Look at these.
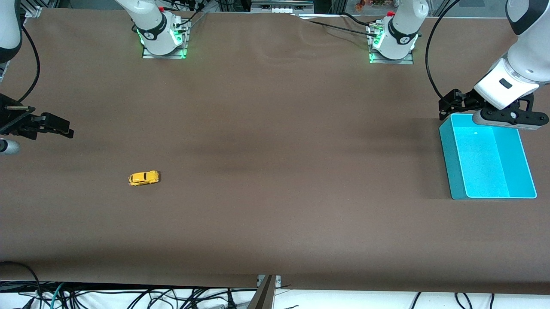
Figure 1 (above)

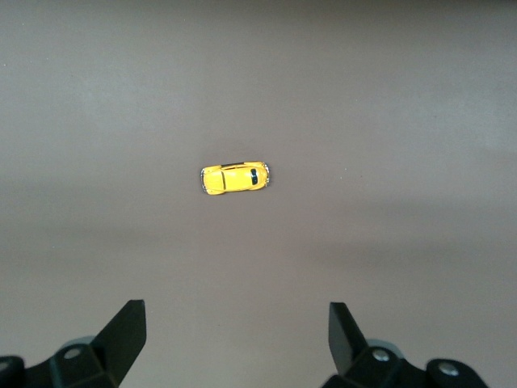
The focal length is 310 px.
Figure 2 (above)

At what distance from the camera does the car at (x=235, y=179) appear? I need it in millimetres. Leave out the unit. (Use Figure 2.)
499
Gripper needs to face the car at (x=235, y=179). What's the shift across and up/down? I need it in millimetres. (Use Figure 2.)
left by 26, up by 46
